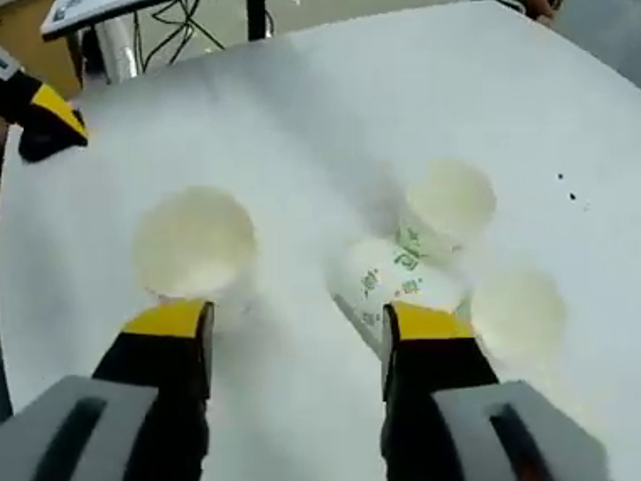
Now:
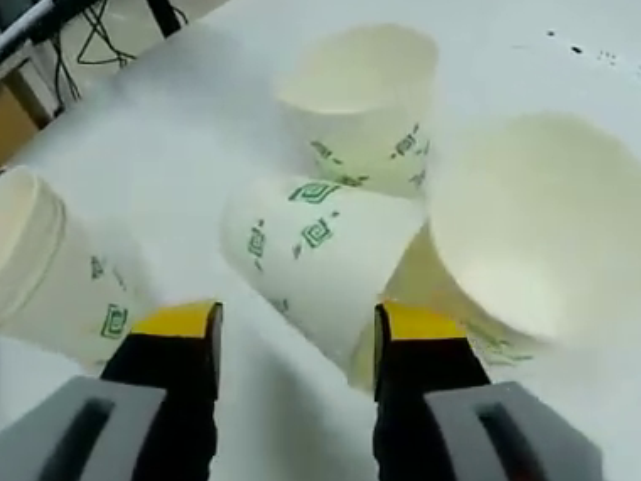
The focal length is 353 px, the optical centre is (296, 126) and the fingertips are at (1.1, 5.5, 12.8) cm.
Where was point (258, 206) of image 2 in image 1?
[374, 259]
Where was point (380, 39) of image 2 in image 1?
[466, 182]
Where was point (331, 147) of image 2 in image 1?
[420, 235]
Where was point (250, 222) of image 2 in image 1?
[366, 266]
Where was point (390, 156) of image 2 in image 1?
[446, 251]
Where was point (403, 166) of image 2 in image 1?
[448, 256]
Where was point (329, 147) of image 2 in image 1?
[419, 235]
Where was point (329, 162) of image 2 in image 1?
[411, 242]
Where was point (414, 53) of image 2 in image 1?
[483, 204]
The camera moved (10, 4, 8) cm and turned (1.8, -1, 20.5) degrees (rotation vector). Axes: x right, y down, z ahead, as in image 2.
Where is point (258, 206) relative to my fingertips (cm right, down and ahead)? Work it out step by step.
Match in image 1: (374, 259)
Lens distortion: small
With the camera's turn undone = (374, 259) rotated by (-1.8, 1, -20.5) degrees = (426, 235)
Shift in x = 426 - 258 = 168 px
Pixels from centre = 426 - 296 = 130 px
Depth = (focal length * move right - pixels from centre * move ahead) / shift = (353 * 10 - 130 * 8) / 168 = (3530 - 1040) / 168 = 2490 / 168 = 14.8 cm
Right of the camera = (x - centre x) * depth / focal length = (258 - 296) * 14.8 / 353 = -1.6 cm
Down from the camera = (y - centre y) * depth / focal length = (206 - 126) * 14.8 / 353 = 3.4 cm
From the fingertips = (right, down, depth) - fingertips = (-1.6, 3.4, 14.8) - (1.1, 5.5, 12.8) = (-2.7, -2.1, 2.0) cm
Would closing now pinch that exact spot? no
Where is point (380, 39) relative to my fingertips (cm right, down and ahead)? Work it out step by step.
Match in image 1: (466, 182)
Lens distortion: too large to triangulate
Estimated depth ~ 16.5 cm
Right of the camera ~ 4.1 cm
Down from the camera ~ -4.2 cm
From the fingertips = (right, down, depth) - fingertips = (4.1, -4.2, 16.5) - (1.1, 5.5, 12.8) = (3.0, -9.7, 3.7) cm
Would closing now pinch that exact spot? no
